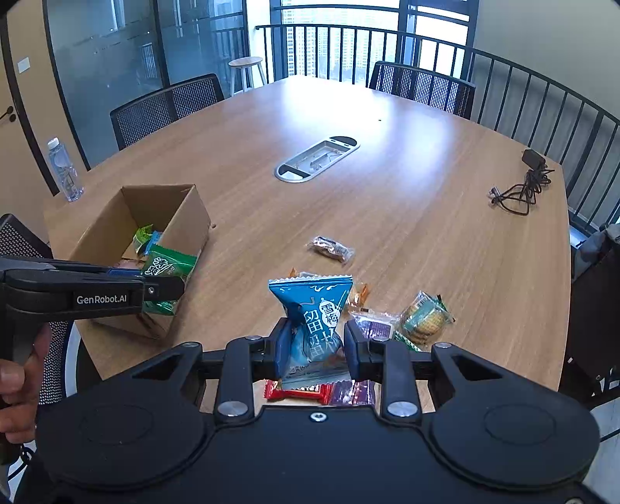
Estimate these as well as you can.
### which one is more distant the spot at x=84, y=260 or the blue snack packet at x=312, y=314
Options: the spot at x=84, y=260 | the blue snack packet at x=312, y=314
the spot at x=84, y=260

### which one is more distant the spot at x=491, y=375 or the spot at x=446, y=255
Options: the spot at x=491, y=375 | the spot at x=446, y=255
the spot at x=446, y=255

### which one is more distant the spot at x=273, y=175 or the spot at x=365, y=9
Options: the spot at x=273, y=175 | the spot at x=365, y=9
the spot at x=365, y=9

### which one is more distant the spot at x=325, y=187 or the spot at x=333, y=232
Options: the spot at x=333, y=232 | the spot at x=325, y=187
the spot at x=325, y=187

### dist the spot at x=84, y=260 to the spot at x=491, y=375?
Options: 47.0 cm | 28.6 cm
47.0 cm

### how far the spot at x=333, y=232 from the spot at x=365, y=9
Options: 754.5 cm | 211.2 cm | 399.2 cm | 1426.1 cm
211.2 cm

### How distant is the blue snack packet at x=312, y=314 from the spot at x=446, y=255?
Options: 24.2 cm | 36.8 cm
36.8 cm

